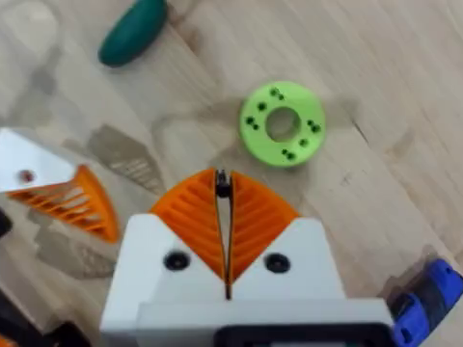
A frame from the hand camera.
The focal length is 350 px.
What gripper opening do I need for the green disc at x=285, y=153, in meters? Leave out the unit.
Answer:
0.088
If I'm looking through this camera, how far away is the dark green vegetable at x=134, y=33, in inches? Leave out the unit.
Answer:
13.6
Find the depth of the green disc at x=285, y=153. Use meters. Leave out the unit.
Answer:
0.375
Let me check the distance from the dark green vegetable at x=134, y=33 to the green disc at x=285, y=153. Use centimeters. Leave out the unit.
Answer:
19.5
